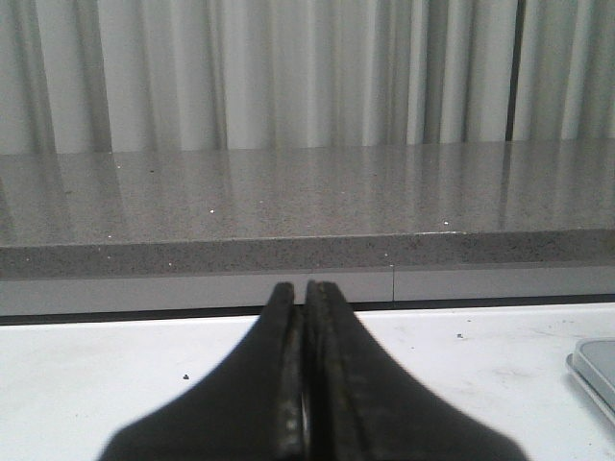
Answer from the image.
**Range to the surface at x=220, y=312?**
The depth is 0.560 m.

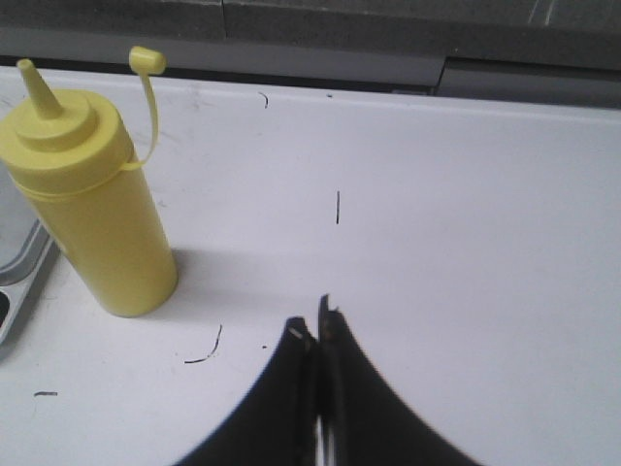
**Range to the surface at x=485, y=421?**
The depth is 0.322 m.

